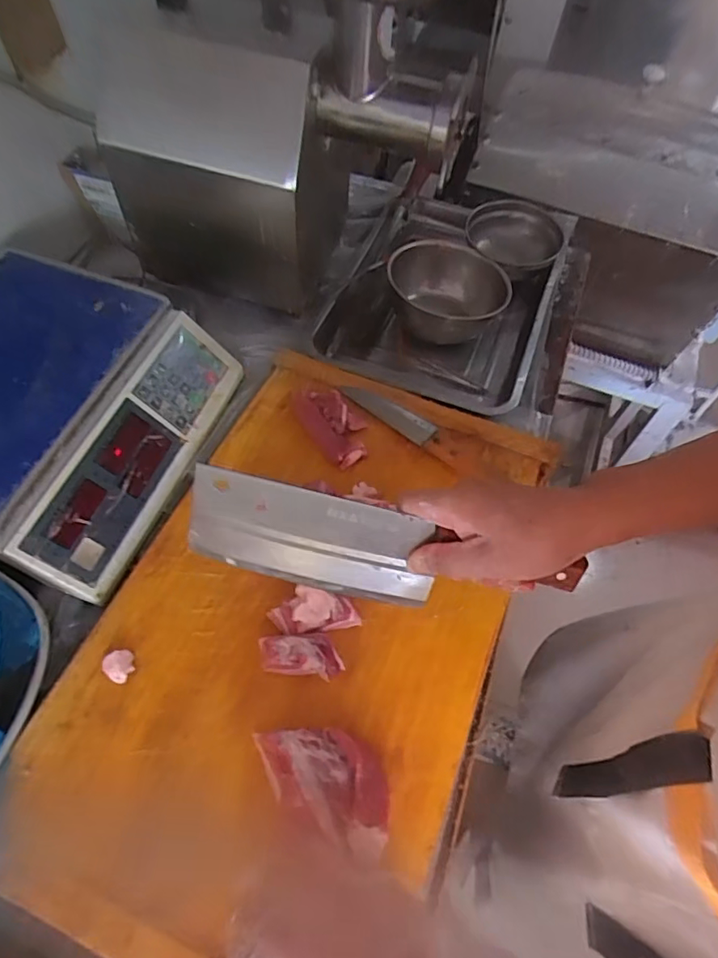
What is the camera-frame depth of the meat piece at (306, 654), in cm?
49.7
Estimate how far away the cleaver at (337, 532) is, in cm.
44.0
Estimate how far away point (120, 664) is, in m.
0.483
